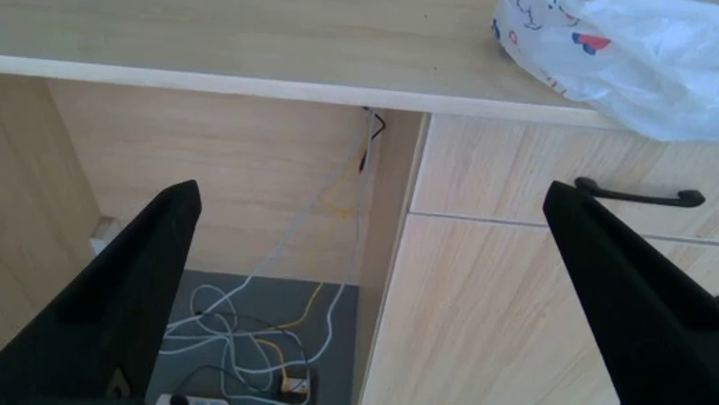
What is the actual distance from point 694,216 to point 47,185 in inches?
43.95

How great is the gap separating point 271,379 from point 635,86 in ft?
3.33

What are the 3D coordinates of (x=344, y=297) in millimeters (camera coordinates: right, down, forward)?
(-43, 273, 1273)

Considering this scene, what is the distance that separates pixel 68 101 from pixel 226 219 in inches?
17.04

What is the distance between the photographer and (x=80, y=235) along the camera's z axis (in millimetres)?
1076

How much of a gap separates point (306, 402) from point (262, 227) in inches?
17.67

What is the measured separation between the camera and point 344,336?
3.923 ft

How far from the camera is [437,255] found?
1.799ft

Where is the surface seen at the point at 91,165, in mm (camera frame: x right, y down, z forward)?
(-618, -85, 1014)

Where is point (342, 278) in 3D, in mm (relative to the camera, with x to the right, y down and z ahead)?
(-53, 224, 1309)

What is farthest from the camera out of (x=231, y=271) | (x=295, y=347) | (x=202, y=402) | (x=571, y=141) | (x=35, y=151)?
(x=231, y=271)

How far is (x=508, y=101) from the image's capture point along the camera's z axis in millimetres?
409

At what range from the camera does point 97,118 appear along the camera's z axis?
0.93m

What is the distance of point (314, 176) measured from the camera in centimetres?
103.8

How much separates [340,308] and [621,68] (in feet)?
3.31

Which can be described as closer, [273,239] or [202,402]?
[202,402]

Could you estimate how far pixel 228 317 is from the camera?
122.6cm

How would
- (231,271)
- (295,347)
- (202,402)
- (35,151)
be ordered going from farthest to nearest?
(231,271), (295,347), (202,402), (35,151)

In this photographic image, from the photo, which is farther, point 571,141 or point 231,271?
point 231,271

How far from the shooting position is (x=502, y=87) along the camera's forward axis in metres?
0.43

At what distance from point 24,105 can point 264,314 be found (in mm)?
740

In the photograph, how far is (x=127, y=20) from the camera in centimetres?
46.3
